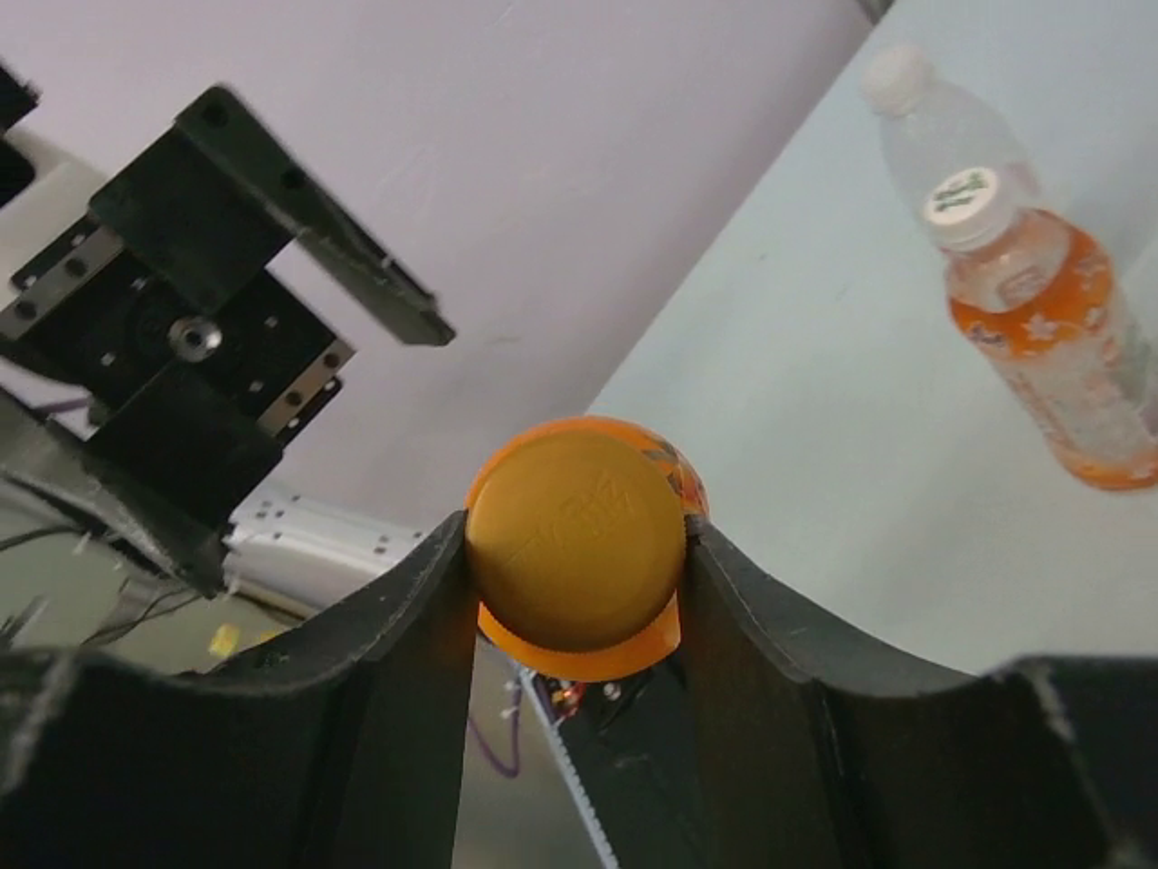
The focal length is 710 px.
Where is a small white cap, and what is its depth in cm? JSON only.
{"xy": [898, 76], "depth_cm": 35.7}
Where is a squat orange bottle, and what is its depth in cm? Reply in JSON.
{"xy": [1035, 297], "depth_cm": 28.7}
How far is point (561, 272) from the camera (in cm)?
84.7
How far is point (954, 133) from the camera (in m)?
0.377
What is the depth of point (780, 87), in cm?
86.4
